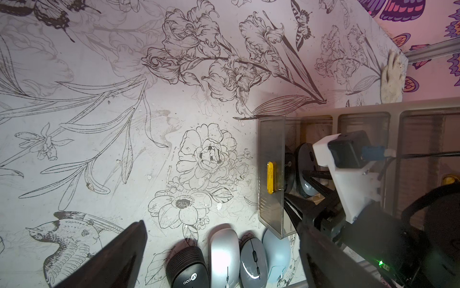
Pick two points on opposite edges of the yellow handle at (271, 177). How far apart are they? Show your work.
True span ≈ 5.3 cm
Edge pixels: (271, 162), (271, 194)
Span in the image = 194 − 162 = 32 px
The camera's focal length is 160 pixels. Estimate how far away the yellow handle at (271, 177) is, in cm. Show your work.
Distance = focal length × true span / span in the image = 160 × 5.3 / 32 = 26.5 cm
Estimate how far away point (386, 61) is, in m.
0.536
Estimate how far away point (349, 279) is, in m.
0.059
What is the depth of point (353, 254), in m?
0.251
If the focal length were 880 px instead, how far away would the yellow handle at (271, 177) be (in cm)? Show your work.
Distance = focal length × true span / span in the image = 880 × 5.3 / 32 = 145.8 cm
